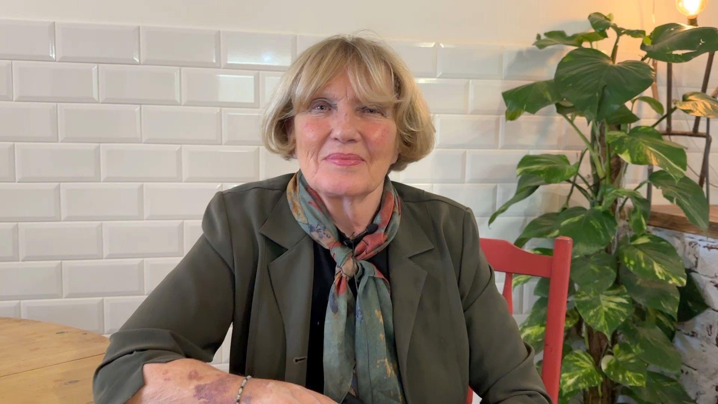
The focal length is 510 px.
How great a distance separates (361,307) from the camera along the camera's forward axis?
0.99 meters

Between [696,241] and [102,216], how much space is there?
76.2 inches

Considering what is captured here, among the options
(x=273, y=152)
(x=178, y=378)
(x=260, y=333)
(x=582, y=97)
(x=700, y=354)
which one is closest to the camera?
(x=178, y=378)

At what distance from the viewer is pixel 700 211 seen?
58.7 inches

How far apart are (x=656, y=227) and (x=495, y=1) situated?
99 centimetres

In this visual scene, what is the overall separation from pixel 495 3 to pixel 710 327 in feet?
4.28

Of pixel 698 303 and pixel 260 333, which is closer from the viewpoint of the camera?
pixel 260 333

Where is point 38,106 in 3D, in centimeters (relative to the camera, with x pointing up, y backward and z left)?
(29, -156, 98)

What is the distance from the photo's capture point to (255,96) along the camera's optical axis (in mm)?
1679

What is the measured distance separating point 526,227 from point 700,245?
557 mm

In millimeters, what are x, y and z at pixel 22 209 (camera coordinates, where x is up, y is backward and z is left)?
(-24, -1585, 1044)

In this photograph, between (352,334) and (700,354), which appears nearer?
(352,334)

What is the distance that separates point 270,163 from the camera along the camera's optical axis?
5.61 ft

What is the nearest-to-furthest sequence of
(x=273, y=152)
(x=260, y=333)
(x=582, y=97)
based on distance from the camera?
(x=260, y=333) → (x=273, y=152) → (x=582, y=97)

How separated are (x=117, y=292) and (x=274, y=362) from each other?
0.93 m

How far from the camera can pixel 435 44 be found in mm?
1770

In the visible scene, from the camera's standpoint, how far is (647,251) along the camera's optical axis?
5.18 feet

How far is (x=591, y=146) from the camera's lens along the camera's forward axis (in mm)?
1741

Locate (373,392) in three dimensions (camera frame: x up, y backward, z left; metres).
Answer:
(-0.37, -0.98, -0.03)

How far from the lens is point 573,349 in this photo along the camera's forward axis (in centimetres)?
171

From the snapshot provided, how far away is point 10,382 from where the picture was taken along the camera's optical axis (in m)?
0.91

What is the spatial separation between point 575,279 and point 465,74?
780 millimetres
